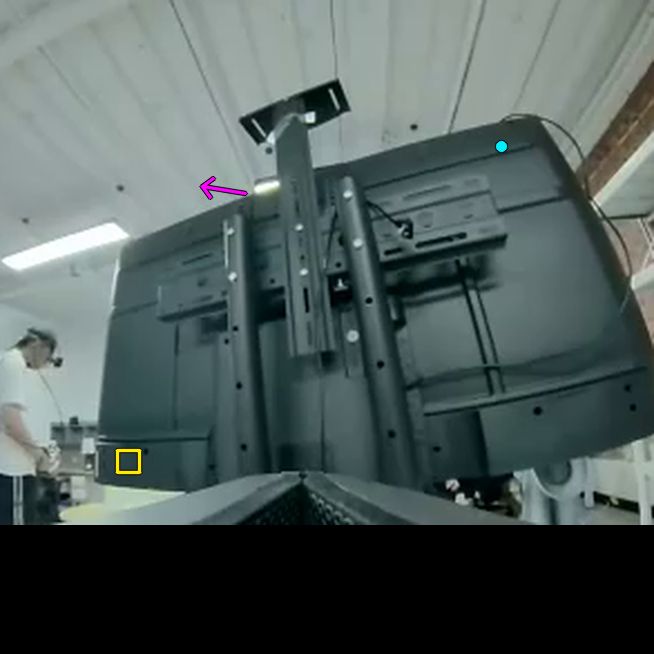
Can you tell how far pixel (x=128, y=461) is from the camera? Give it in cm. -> The range from the camera to pixel (x=128, y=461) is 58.5 cm.
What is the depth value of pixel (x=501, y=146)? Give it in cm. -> The distance between the lens and pixel (x=501, y=146) is 69.0 cm.
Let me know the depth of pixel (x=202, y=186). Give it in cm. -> From where the picture was taken, pixel (x=202, y=186) is about 254.4 cm away.
